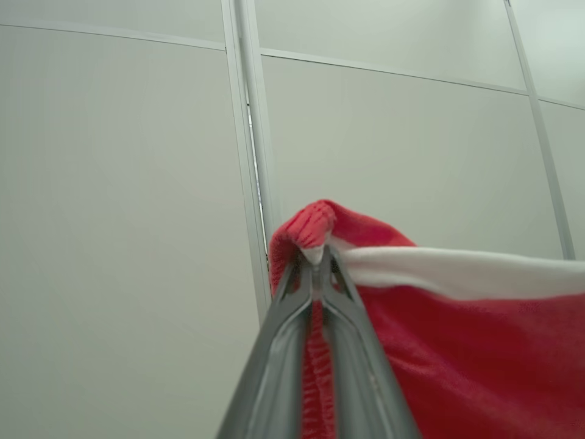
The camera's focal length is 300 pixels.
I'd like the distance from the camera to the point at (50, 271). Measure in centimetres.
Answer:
~49.9 centimetres
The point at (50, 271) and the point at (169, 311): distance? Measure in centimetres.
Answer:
~19.1 centimetres
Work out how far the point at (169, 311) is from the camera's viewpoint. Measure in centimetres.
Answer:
~54.3 centimetres
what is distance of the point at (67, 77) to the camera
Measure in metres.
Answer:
~0.562 metres
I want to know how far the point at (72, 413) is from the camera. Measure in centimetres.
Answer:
~46.8 centimetres
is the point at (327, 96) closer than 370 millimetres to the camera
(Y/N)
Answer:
N
